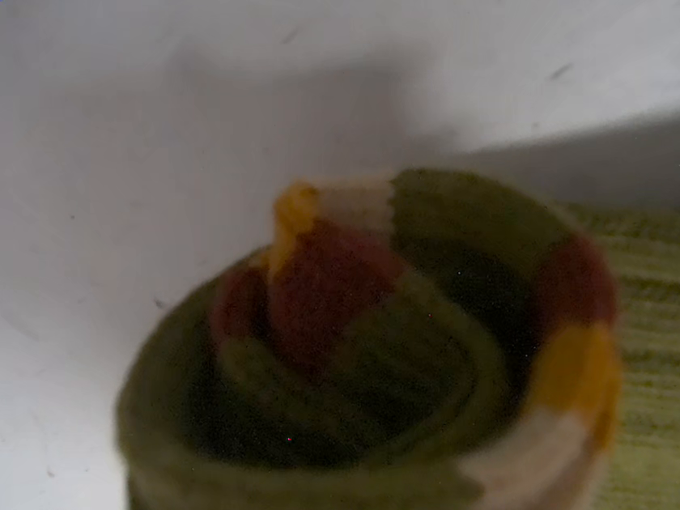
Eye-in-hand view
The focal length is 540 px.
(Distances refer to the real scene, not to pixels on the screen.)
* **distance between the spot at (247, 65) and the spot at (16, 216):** 51 millimetres.
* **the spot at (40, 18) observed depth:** 79 millimetres.
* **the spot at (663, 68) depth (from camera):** 68 millimetres.
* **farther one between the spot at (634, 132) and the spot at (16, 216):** The spot at (16, 216).
